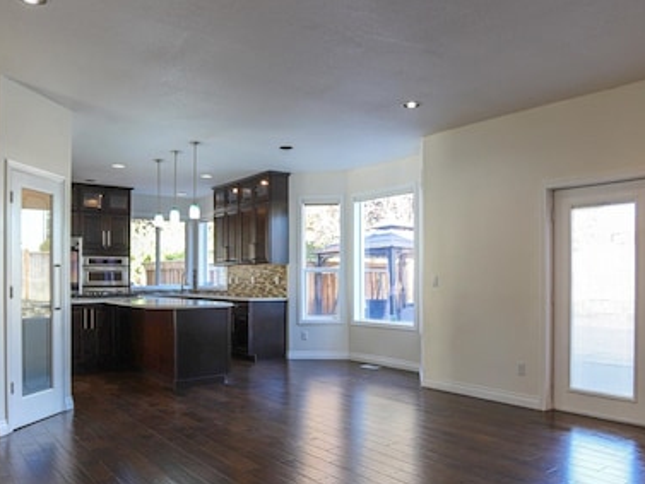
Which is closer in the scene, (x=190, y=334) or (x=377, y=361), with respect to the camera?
(x=190, y=334)

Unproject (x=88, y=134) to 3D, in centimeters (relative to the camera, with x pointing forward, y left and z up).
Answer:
(614, 254, 116)

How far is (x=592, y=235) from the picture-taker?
468cm

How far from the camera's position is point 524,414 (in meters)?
4.63

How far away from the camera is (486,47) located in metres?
3.69

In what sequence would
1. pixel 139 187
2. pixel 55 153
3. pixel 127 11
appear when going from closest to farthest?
1. pixel 127 11
2. pixel 55 153
3. pixel 139 187

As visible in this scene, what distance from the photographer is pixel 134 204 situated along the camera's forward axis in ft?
35.9

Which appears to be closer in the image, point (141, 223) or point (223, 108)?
point (223, 108)

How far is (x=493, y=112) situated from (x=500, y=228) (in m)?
1.11

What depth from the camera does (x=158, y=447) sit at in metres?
3.87

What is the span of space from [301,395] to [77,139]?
12.6 feet

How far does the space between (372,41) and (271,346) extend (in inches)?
213

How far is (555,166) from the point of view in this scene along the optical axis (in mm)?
4840

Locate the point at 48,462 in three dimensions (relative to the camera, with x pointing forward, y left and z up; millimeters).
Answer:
(3587, 1813, -1474)

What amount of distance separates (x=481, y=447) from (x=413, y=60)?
2.83 meters

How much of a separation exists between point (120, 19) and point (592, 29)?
9.52 feet

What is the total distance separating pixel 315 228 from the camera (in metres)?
8.36

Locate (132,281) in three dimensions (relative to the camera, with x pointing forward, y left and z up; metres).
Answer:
(10.64, 3.66, -0.79)

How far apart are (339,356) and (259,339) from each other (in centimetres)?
123

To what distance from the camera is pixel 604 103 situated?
4520 mm

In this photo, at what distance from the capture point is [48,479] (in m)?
3.27

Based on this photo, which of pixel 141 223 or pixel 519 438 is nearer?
pixel 519 438

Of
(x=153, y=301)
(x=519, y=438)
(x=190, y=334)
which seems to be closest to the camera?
(x=519, y=438)
